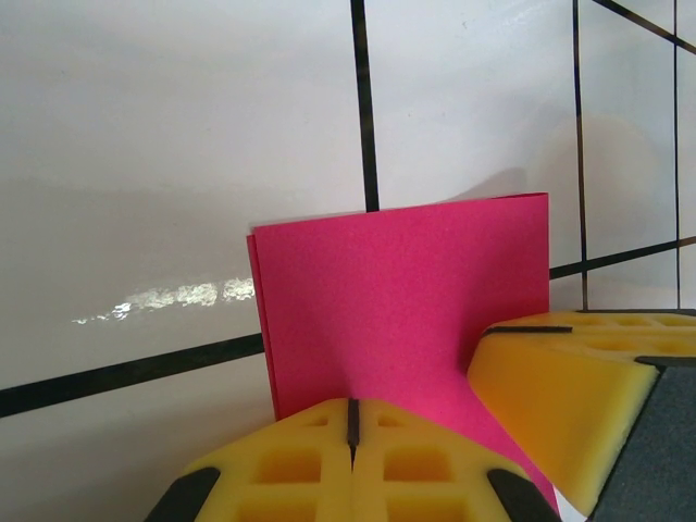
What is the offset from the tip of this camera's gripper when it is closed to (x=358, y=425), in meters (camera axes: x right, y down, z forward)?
(0.001, -0.005, -0.016)

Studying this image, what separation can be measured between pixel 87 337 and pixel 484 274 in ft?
0.317

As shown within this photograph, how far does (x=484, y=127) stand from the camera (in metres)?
0.122

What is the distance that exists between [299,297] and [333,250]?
0.013 meters

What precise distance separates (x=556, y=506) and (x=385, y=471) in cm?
11.8

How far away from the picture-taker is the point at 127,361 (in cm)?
7.0

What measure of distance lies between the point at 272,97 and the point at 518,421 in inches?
3.57

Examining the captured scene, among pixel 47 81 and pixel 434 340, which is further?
pixel 434 340

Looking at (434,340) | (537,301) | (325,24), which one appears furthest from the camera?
(537,301)

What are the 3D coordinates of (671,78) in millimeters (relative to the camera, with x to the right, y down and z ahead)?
(157, -89, 206)

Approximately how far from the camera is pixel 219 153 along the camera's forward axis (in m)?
0.078

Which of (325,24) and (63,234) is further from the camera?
(325,24)

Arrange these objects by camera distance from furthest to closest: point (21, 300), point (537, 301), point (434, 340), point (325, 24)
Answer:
point (537, 301) > point (434, 340) > point (325, 24) > point (21, 300)

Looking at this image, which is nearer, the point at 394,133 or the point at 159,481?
the point at 159,481

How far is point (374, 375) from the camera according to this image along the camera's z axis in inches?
3.93

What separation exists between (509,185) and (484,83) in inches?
1.20

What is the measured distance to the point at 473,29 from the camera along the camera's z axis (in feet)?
0.388

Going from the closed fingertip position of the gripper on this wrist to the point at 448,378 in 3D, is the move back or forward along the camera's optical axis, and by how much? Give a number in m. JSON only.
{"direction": "forward", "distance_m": 0.021}

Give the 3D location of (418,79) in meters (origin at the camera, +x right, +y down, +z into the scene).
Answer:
(0.018, -0.046, 0.106)

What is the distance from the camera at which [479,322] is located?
121mm

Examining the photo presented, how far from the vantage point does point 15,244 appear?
6.1 centimetres

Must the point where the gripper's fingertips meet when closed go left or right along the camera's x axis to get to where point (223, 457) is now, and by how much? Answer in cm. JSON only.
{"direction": "left", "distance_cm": 2.1}

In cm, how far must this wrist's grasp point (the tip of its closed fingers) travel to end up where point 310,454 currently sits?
2.4

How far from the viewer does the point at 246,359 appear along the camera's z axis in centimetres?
8.2

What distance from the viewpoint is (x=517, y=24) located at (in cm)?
13.0

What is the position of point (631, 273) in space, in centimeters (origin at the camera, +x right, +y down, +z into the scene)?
(12.3, 0.4, 18.4)
